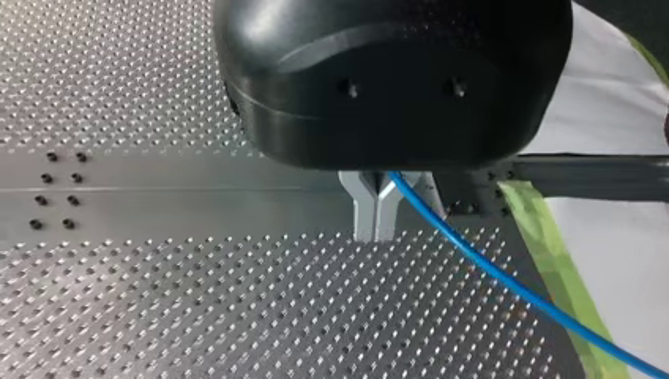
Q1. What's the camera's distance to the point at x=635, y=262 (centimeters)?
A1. around 59.7 centimeters

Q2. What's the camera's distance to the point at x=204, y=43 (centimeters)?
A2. around 69.6 centimeters

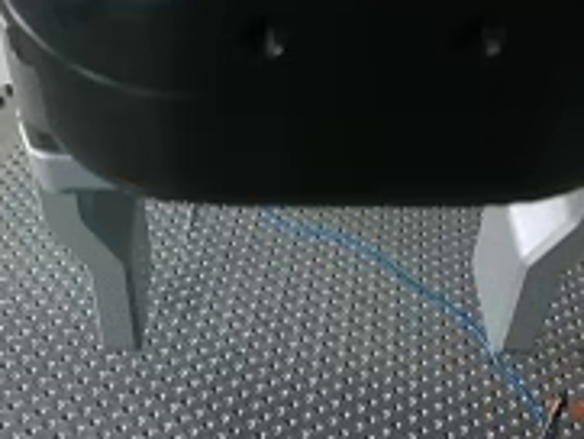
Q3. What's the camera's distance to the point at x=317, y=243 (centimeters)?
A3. around 93.9 centimeters

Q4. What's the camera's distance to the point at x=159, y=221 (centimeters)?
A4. around 92.8 centimeters

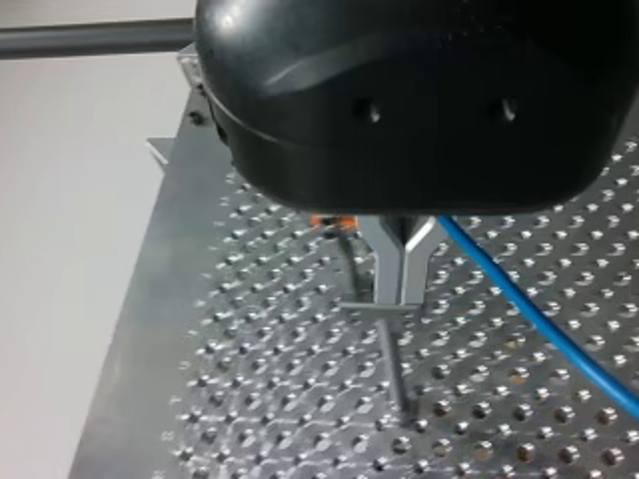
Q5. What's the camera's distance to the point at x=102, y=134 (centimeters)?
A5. around 51.6 centimeters

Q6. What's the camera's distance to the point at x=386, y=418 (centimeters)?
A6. around 31.0 centimeters

